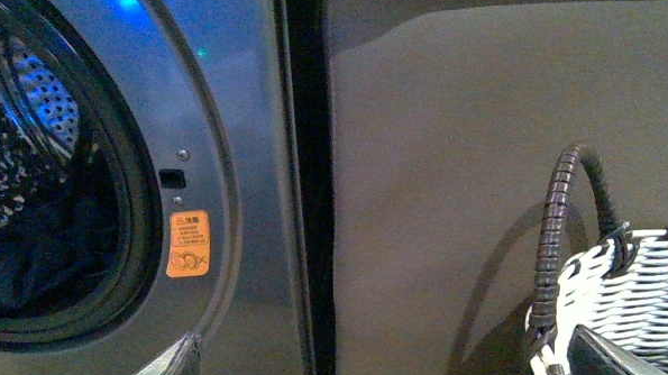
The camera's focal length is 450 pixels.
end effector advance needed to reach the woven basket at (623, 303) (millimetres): 197
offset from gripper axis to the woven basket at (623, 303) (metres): right: 0.213, down: 0.145
